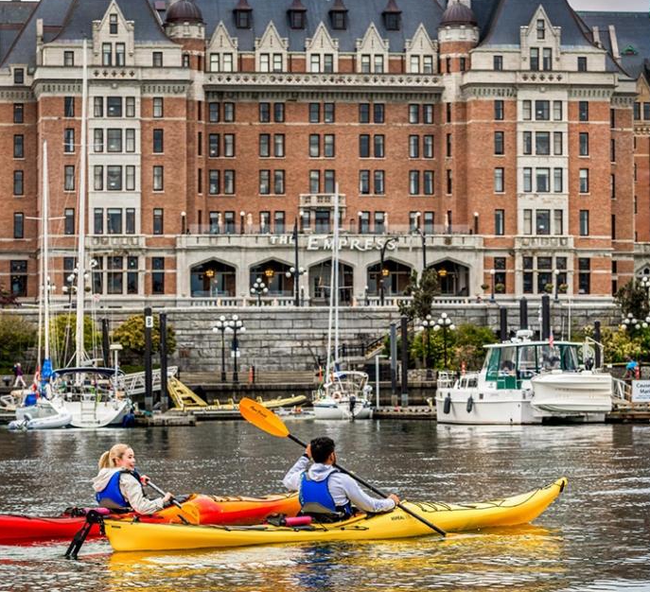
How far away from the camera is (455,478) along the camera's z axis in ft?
175

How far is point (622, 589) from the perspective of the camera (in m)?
32.9

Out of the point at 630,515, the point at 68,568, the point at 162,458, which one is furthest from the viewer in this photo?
the point at 162,458

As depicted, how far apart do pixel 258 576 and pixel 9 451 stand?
34856 mm

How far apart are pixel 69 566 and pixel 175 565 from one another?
191 centimetres

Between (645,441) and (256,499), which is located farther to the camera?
(645,441)

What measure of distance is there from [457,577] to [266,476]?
21634 mm

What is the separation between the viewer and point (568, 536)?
129 ft

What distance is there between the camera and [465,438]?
7302 centimetres

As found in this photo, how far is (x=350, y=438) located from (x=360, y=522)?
37.3 m

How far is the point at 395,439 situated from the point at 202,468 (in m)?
16.2

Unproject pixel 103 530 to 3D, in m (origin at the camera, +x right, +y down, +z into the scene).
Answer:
(-4.18, 4.42, 37.15)

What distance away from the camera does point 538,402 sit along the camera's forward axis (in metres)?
79.8

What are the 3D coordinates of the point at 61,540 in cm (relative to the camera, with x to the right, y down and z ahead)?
(-501, 465, 3740)

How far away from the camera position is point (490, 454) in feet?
209

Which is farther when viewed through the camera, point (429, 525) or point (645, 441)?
point (645, 441)

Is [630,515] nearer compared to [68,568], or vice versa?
[68,568]

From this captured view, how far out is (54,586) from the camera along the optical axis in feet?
110

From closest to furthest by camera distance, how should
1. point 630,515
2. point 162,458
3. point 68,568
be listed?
point 68,568 → point 630,515 → point 162,458

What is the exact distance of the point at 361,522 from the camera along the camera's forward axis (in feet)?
121

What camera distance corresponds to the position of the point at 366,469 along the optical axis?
57.4 m

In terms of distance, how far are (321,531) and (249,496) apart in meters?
12.6

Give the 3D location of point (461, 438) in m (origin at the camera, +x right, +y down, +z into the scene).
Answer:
(5.07, 5.30, 73.27)
